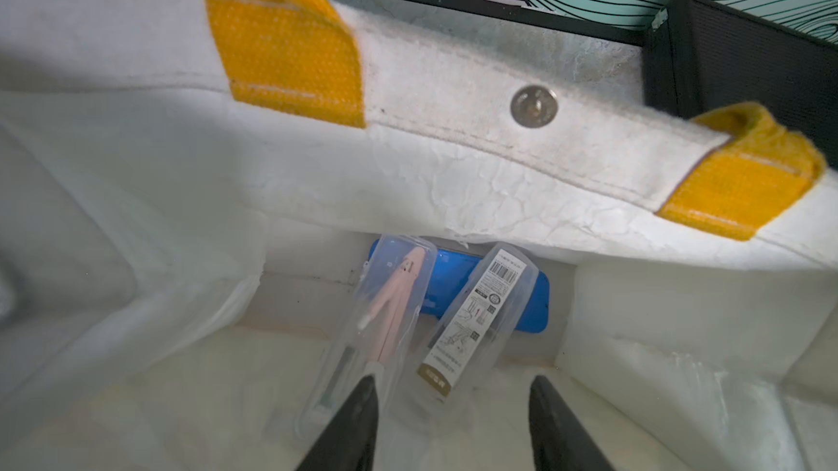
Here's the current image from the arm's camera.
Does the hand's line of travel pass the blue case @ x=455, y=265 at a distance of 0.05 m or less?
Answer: No.
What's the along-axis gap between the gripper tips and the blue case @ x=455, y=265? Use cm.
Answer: Something like 14.9 cm.
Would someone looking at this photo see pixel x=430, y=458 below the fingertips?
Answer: Yes.
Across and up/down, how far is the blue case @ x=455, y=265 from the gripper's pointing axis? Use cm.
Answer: Move the gripper 0.1 cm right and 7.2 cm down.
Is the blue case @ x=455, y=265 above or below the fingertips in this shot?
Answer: In the shot, the blue case @ x=455, y=265 is above the fingertips.
